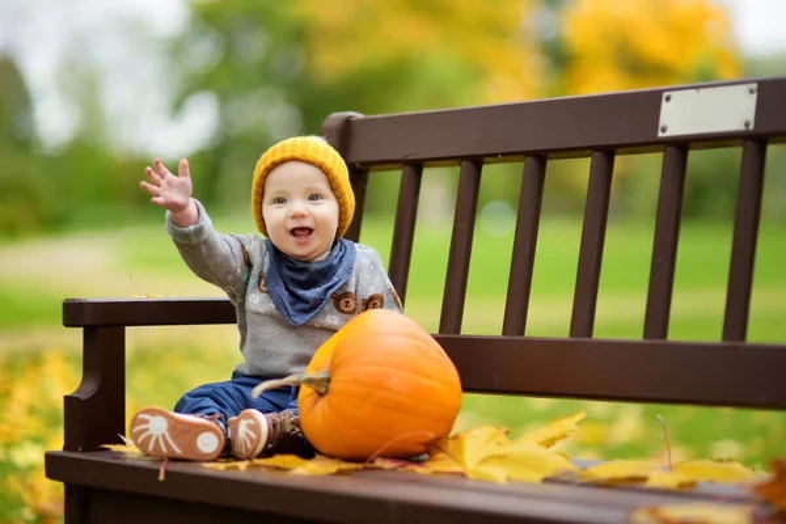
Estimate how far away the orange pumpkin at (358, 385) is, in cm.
262.2
